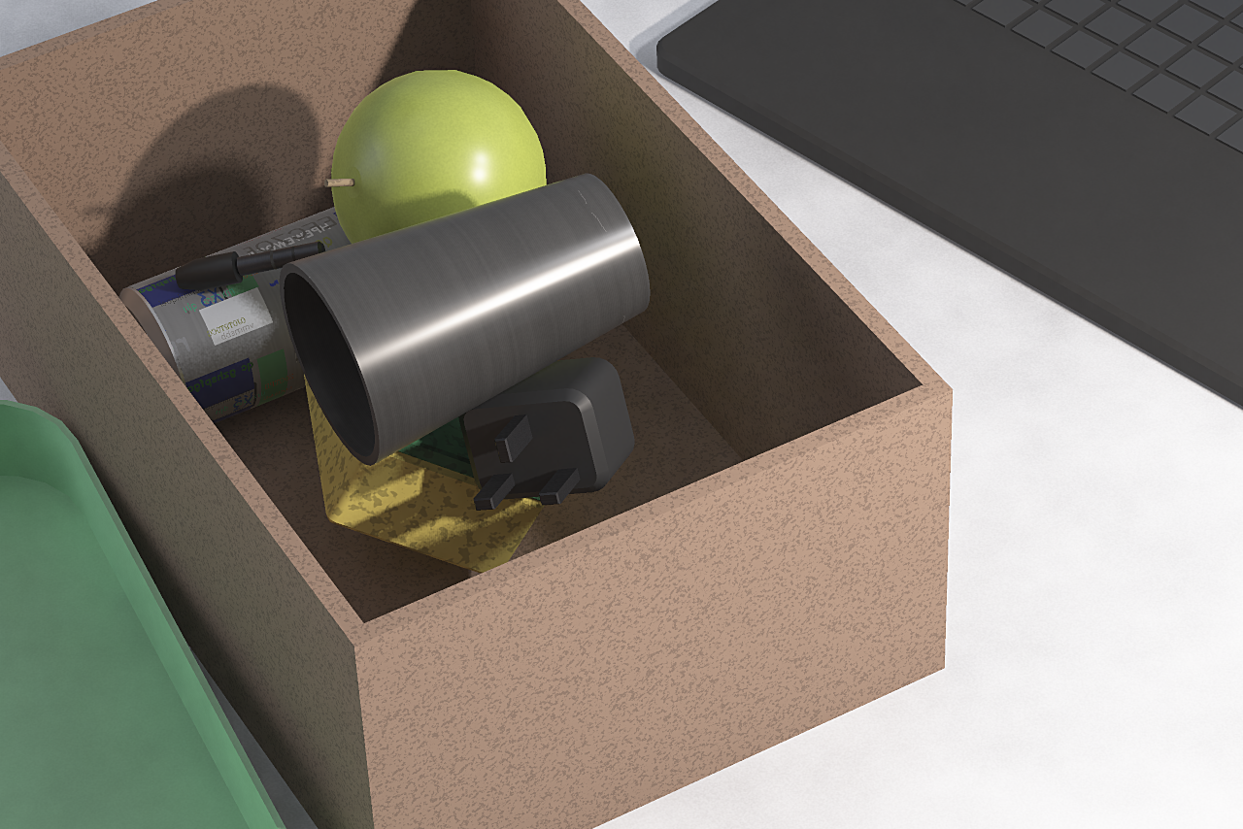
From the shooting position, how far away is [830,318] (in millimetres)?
1280

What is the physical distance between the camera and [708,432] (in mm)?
1396

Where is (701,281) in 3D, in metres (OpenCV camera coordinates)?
(0.026, -0.044, 1.360)

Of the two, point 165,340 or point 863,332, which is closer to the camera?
point 863,332

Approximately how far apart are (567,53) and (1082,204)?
0.199m

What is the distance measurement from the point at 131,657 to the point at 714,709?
194mm

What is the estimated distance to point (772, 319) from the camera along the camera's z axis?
4.331 feet

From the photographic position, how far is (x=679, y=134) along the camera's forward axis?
1331 millimetres

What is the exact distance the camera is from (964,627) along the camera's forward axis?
4.365ft

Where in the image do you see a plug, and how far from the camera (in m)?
(550, 434), 1.276 m

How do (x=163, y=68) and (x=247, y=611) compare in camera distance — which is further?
(x=163, y=68)

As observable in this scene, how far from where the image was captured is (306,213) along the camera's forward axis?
1.472m

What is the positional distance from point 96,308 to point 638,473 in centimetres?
20.2

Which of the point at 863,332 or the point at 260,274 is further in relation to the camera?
the point at 260,274

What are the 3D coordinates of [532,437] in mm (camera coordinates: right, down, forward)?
(-27, 7, 1278)

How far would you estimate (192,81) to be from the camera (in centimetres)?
140.8

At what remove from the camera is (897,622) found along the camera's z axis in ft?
4.235

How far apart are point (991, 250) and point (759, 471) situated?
0.873ft
